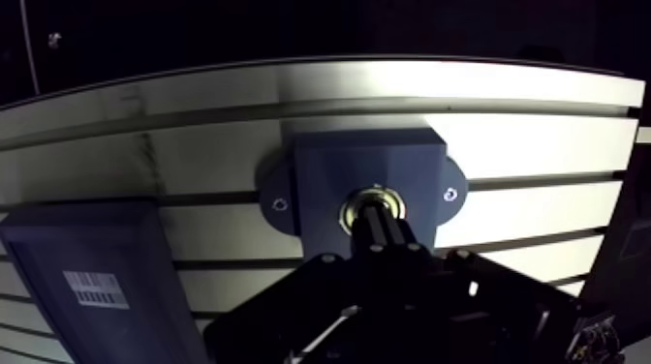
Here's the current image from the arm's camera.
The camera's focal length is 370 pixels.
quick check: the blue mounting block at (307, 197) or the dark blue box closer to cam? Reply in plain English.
Checking the blue mounting block at (307, 197) against the dark blue box, the one with less depth is the blue mounting block.
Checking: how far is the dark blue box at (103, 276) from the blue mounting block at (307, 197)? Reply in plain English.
Straight-line distance, the dark blue box at (103, 276) to the blue mounting block at (307, 197): 16.9 cm.
